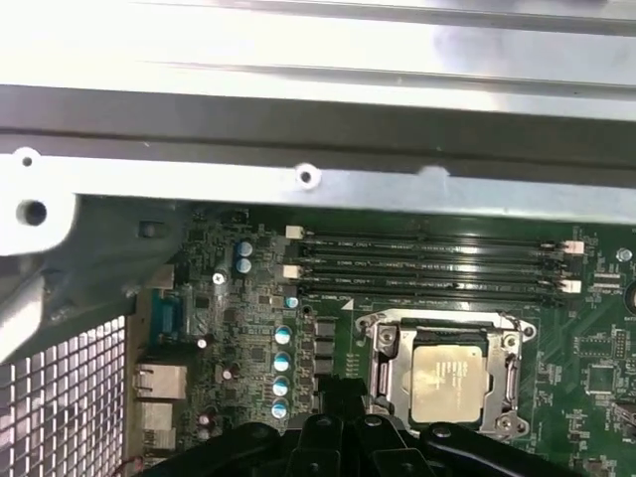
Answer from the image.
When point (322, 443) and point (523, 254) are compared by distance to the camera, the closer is point (322, 443).
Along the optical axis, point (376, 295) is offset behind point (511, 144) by 15cm.
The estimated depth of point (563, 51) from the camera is 24cm.
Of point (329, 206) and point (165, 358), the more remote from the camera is point (165, 358).
